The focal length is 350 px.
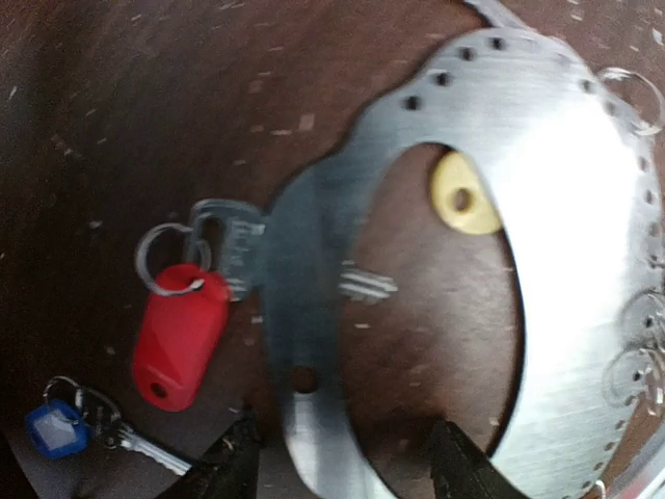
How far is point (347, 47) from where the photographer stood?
0.252 ft

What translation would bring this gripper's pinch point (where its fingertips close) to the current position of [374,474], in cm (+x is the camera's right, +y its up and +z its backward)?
(0.9, -1.4, -0.1)

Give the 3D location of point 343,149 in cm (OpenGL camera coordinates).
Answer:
(0.0, 2.6, -8.1)

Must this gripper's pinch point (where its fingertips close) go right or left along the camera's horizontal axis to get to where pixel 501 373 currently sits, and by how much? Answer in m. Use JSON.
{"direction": "right", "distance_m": 0.044}

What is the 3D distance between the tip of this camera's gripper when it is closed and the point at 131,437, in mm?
75

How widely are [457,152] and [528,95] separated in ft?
0.089

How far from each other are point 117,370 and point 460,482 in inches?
4.09

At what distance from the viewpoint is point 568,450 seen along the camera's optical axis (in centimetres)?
9.4

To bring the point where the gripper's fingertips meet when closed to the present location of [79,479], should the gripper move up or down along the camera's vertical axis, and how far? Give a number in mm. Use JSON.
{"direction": "down", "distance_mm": 45}

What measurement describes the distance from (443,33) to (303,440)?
11.9 centimetres

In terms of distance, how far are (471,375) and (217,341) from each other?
70 mm

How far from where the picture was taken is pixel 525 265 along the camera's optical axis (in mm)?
84

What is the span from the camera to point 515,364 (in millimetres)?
89

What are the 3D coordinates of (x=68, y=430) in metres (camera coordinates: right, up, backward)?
(-0.104, -0.065, -0.094)

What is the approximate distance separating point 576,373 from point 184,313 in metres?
0.116

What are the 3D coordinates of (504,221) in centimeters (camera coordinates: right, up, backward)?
(4.1, 1.0, -8.3)

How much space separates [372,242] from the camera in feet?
0.277

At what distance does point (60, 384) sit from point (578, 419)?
18.4 centimetres

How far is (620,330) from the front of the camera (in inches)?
3.42

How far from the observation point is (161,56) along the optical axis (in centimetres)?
7.7

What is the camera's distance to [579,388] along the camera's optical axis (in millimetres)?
90

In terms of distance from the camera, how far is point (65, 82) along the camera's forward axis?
78mm
